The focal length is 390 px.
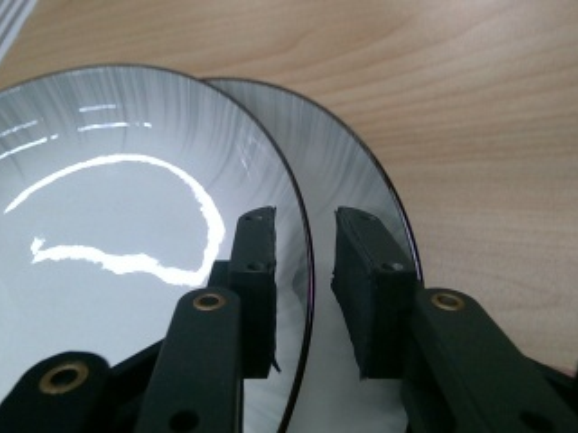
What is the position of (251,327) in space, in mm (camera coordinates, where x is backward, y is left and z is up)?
(-72, 7, -21)

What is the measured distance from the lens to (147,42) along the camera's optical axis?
25.3cm

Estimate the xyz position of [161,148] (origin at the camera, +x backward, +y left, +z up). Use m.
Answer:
(-0.167, 0.055, 0.029)

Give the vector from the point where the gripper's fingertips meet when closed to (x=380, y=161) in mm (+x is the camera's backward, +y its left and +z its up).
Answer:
(-43, -31, 28)

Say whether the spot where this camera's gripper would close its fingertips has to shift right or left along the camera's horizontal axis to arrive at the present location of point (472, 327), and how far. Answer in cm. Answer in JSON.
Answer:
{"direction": "right", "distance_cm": 2.5}

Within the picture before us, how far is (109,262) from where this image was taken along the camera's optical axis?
0.520 ft

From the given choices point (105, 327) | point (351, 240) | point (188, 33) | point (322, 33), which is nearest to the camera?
point (351, 240)

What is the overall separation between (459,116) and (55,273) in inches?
6.94

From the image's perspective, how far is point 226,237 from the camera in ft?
0.48

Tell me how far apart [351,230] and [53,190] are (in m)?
0.15

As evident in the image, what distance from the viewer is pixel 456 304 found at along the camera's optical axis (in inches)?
2.78

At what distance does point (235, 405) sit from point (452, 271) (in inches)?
3.98

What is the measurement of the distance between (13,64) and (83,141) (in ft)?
0.69

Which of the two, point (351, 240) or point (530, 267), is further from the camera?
point (530, 267)

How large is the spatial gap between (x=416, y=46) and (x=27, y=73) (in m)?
0.28

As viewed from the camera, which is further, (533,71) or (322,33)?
(322,33)

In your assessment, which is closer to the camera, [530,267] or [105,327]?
[530,267]

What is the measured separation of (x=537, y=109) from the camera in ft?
0.48

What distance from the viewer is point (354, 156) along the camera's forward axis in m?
0.15

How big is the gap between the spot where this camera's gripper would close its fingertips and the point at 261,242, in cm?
3.4

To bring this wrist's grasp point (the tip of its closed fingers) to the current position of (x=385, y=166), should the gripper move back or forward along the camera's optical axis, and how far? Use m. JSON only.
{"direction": "forward", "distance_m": 0.041}

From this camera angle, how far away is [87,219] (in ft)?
0.55

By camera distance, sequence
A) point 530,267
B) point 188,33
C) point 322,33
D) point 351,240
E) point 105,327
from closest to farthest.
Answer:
point 351,240
point 530,267
point 105,327
point 322,33
point 188,33

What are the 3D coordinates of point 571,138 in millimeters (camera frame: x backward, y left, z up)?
(-137, -96, 27)

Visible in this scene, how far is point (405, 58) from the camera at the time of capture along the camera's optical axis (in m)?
0.18

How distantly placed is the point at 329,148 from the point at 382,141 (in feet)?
0.07

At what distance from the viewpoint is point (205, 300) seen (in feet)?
0.23
